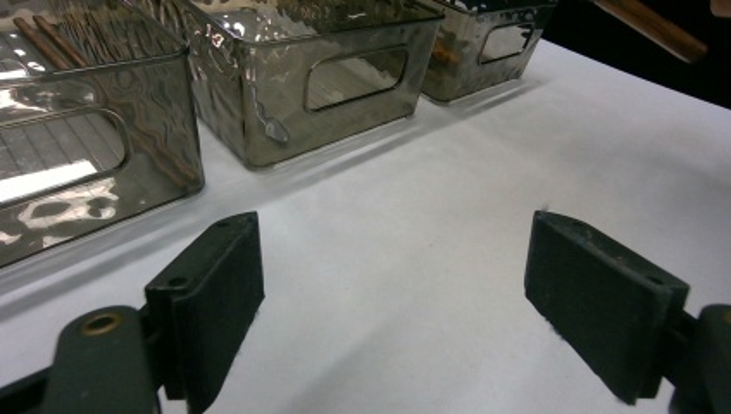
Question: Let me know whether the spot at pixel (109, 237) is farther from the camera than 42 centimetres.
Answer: no

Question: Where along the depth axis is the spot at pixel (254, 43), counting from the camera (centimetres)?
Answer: Around 16.9 centimetres.

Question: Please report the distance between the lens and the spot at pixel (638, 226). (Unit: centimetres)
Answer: Depth: 24.4 centimetres.

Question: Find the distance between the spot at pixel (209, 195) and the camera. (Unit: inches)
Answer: Its depth is about 8.0 inches.

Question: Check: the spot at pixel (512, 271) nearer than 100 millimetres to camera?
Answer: no

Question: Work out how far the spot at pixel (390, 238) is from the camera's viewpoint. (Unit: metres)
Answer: It's 0.201 metres away.

